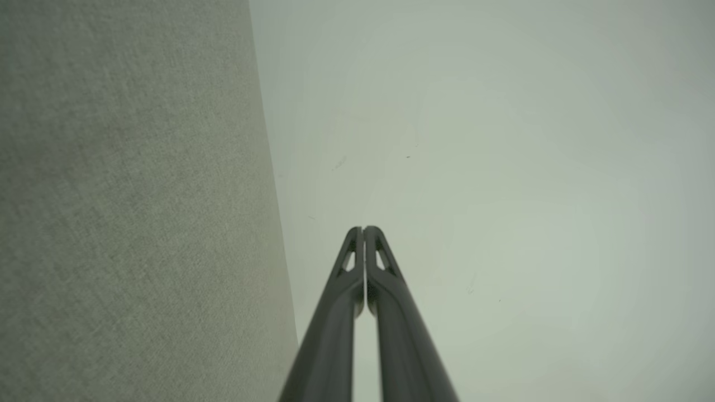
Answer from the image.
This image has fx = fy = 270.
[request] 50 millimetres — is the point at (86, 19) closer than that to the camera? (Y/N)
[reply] N.
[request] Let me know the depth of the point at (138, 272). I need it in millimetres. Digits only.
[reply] 141
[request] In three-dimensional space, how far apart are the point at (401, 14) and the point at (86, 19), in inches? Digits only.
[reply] 19.5
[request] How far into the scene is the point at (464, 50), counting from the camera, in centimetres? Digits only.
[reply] 49.8
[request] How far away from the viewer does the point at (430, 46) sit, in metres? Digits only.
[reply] 0.503
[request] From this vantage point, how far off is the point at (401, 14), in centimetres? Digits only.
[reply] 48.6
